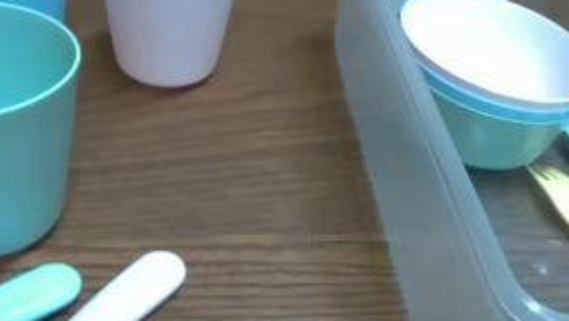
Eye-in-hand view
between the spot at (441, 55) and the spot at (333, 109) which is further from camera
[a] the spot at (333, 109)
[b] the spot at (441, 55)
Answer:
[a] the spot at (333, 109)
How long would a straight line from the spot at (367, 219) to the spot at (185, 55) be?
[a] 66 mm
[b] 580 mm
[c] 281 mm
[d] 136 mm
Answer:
[d] 136 mm
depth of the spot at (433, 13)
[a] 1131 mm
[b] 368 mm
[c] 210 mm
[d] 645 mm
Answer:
[b] 368 mm
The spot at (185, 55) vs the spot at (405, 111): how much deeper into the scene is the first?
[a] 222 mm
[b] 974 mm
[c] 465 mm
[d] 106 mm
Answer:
[d] 106 mm
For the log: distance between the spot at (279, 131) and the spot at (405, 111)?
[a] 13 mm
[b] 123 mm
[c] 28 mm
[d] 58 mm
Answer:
[b] 123 mm
